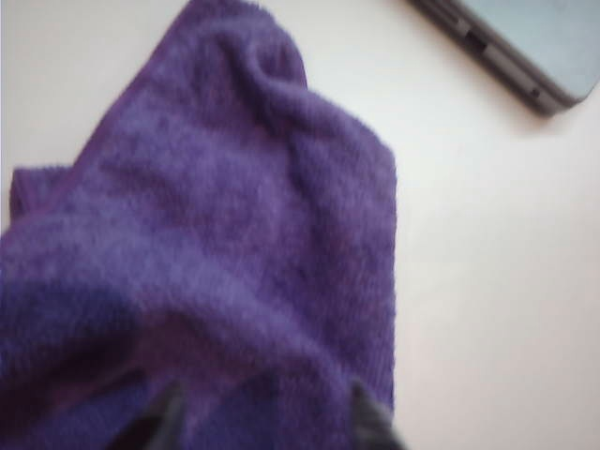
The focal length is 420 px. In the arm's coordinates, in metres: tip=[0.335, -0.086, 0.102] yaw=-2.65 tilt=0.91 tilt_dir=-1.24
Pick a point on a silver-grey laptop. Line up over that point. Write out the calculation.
Silver-grey laptop: at (542, 42)
Going straight down, the gripper lands at: (246, 397)
Gap right in the picture ~ 0.148 m
Gap up in the picture ~ 0.188 m
Picture right, in the arm's axes = (cos(yaw), sin(yaw)) = (cos(-2.65), sin(-2.65)) = (-0.882, -0.472)
Picture up, in the arm's axes = (-sin(yaw), cos(yaw)) = (0.472, -0.882)
Move = gap right * picture right + gap up * picture up = 0.148 * (-0.882, -0.472) + 0.188 * (0.472, -0.882) = (-0.042, -0.236) m
Target = tip + move = (0.335, -0.086) + (-0.042, -0.236) = (0.293, -0.322) m
Length of the move = sqrt((-0.042)**2 + (-0.236)**2) = 0.240 m
Lined up already (within 0.02 m)? 0.240 >= 0.02, so no
